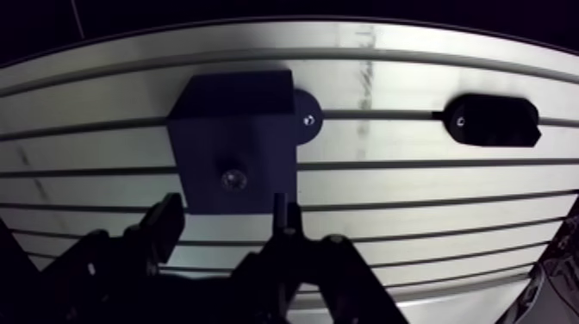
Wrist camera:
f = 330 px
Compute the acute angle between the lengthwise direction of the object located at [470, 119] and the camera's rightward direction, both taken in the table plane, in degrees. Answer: 4
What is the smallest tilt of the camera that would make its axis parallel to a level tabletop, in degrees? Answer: 54
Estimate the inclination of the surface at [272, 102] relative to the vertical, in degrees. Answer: 1
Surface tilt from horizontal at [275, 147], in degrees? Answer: 2
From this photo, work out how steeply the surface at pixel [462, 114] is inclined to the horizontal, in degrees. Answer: 10
